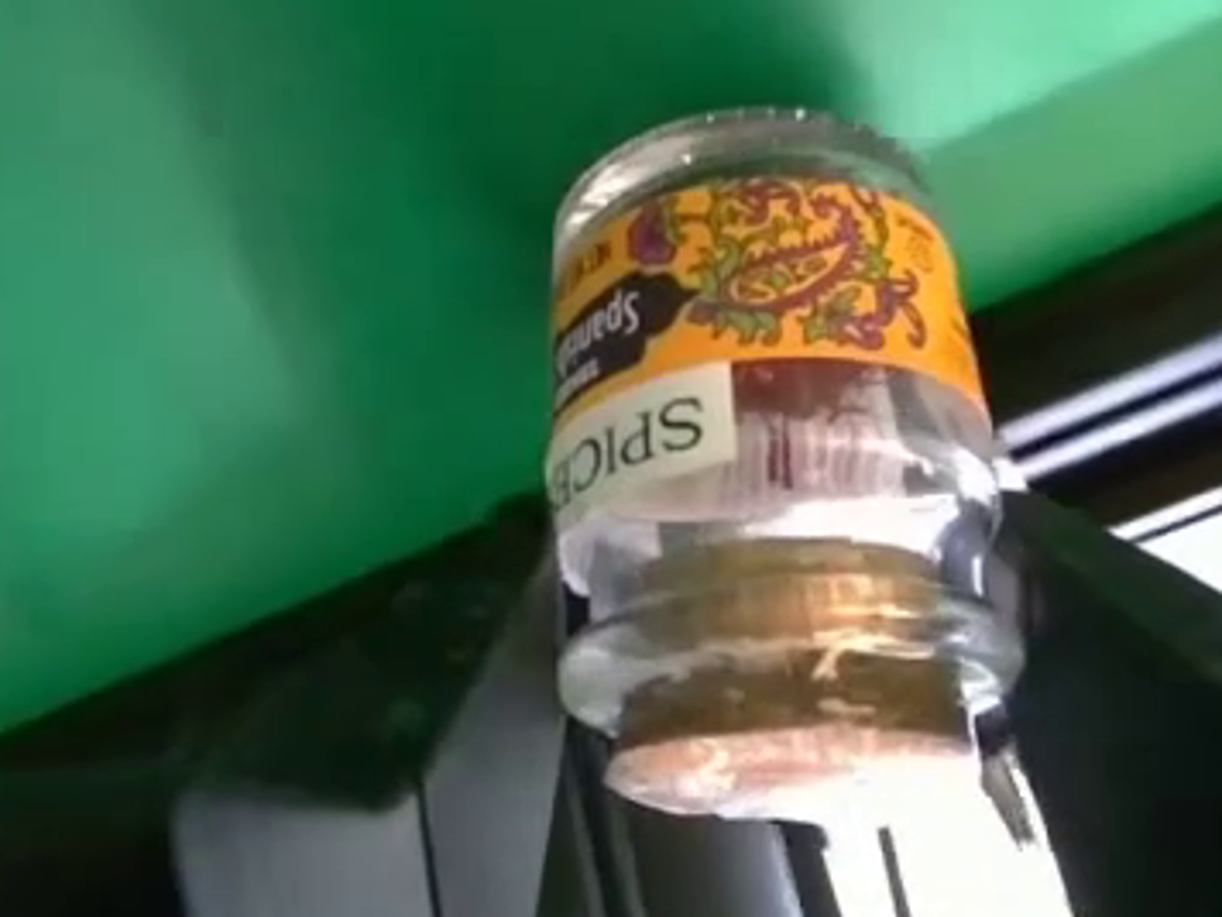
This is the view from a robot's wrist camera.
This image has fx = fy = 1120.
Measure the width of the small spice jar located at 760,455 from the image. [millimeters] 40 mm
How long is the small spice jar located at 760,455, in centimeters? 6.5 cm
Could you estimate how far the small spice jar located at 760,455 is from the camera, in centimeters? 9.0 cm
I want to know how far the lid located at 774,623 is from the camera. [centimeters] 8.5 cm
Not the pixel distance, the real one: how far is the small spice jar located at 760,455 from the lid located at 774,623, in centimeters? 1.3 cm
